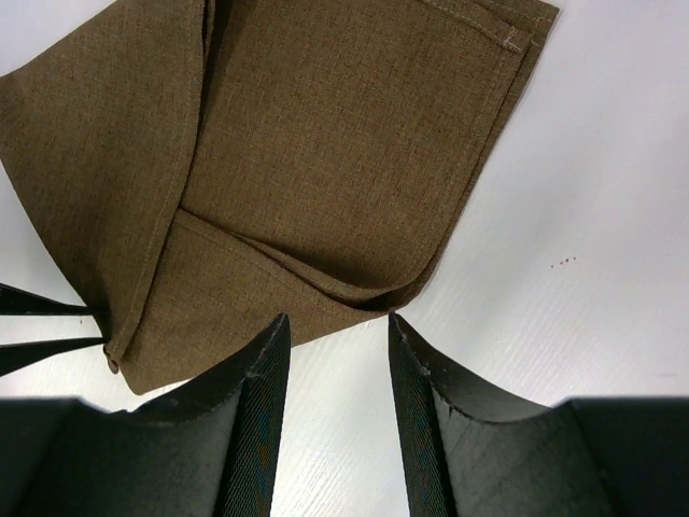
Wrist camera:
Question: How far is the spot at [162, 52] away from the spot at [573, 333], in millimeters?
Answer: Around 294 millimeters, point to point.

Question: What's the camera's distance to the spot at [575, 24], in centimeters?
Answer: I'd say 20.2 centimeters.

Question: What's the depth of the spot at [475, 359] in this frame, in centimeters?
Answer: Roughly 25.5 centimeters from the viewpoint.

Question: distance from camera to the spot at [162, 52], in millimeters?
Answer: I'd say 253 millimeters.

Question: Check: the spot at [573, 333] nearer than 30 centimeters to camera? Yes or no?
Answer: yes

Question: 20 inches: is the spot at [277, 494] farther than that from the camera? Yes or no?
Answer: no

